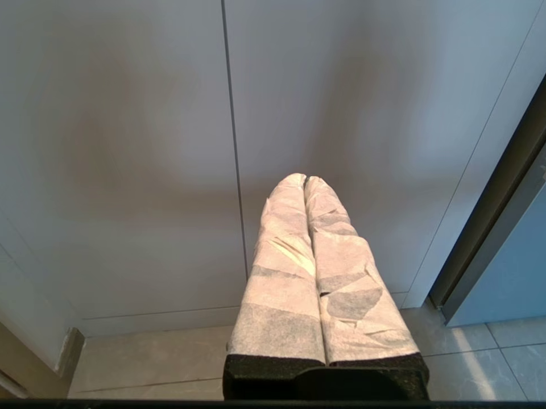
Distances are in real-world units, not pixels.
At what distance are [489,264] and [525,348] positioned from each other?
41.2 centimetres

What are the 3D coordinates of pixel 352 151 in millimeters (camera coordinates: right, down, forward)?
(150, -101, 699)

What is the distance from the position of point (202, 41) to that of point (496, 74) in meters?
0.487

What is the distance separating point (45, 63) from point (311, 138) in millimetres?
426

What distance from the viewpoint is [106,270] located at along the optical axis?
86.7cm

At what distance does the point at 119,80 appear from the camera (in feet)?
1.798

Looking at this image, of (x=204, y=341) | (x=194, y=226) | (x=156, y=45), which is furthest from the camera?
(x=204, y=341)

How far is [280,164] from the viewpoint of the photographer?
70.1cm

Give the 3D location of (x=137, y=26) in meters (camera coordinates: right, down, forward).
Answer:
(-0.182, -0.241, 0.498)

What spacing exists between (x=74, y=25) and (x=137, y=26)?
8.2 centimetres

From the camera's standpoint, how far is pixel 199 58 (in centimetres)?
54.0

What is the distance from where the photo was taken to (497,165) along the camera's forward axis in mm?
810

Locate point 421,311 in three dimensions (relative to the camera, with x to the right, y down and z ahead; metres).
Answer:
(0.475, 0.341, 1.168)

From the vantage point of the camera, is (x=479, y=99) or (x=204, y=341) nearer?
(x=479, y=99)

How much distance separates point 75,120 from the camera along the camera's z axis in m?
0.582

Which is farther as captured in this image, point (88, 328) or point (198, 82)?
point (88, 328)

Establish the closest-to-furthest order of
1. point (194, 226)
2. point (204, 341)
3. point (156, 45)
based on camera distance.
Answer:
point (156, 45) → point (194, 226) → point (204, 341)

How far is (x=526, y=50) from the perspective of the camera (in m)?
0.594

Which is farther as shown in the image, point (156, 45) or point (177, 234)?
point (177, 234)

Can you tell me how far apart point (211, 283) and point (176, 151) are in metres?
0.430

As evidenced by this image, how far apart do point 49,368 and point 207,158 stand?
2.272 ft

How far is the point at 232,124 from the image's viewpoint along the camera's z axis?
2.056 ft

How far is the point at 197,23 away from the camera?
50.5 centimetres
